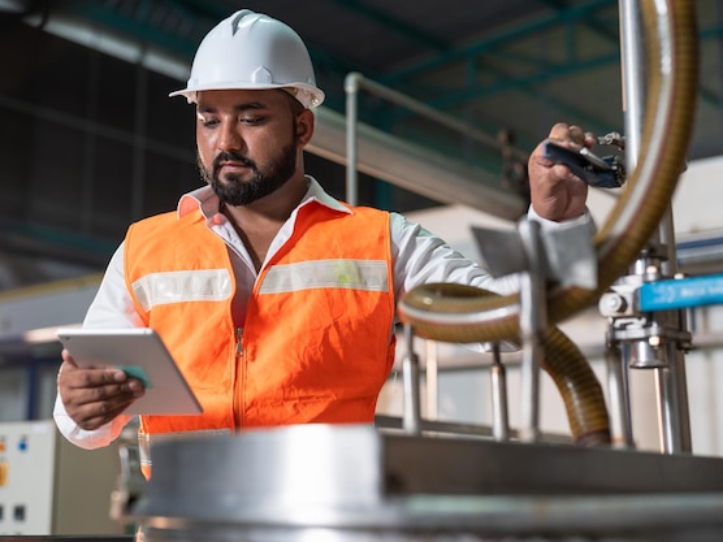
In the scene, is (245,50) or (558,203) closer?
(558,203)

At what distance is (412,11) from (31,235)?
3328 mm

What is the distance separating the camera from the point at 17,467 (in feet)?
11.0

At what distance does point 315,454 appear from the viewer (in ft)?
2.08

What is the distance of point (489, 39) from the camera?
25.5 feet

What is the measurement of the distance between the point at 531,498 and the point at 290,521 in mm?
157

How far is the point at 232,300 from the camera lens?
146 cm

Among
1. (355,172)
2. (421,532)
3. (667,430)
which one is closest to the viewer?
(421,532)

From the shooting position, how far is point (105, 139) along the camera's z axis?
741 cm

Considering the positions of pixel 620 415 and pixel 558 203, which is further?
pixel 558 203

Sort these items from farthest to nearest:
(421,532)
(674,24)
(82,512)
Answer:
(82,512) → (674,24) → (421,532)

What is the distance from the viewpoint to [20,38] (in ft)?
21.8

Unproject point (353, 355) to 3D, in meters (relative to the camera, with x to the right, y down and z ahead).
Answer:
(-0.01, 0.13, 1.47)

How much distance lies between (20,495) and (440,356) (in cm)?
207

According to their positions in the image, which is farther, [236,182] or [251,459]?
[236,182]

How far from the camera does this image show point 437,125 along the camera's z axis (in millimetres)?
8810

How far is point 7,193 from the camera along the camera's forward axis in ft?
22.2

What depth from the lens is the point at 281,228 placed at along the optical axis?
1.58m

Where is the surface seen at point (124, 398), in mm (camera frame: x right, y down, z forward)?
(-299, 161, 1210)

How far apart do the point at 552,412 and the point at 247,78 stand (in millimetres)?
3081

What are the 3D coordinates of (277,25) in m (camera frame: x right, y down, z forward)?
(-0.14, -0.41, 1.59)

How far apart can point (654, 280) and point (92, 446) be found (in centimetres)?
90

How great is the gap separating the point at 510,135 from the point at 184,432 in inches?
122
